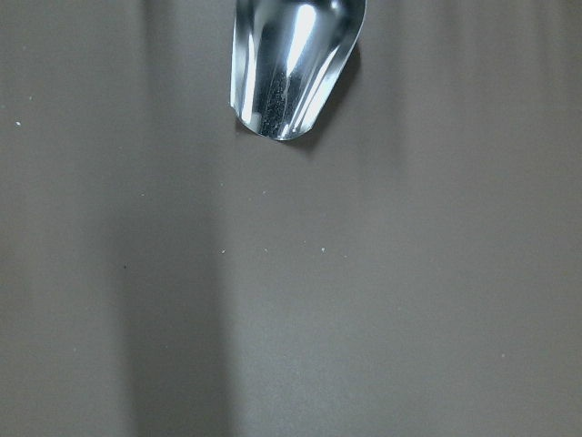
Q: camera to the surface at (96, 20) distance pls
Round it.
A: It's 35 centimetres away.
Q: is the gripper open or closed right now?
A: Can't tell, since no pair of gripper jaws is clearly visible in this view.
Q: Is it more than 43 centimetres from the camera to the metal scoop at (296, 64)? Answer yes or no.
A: No.
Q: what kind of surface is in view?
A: It's a plain, smooth grey surface with a few small specks on it.
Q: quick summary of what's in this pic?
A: A shiny, curved, scoop-like metal piece comes in from the top edge over a mostly empty grey surface with soft shadows and a few specks.
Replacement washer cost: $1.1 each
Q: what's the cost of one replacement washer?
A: $1.1 each
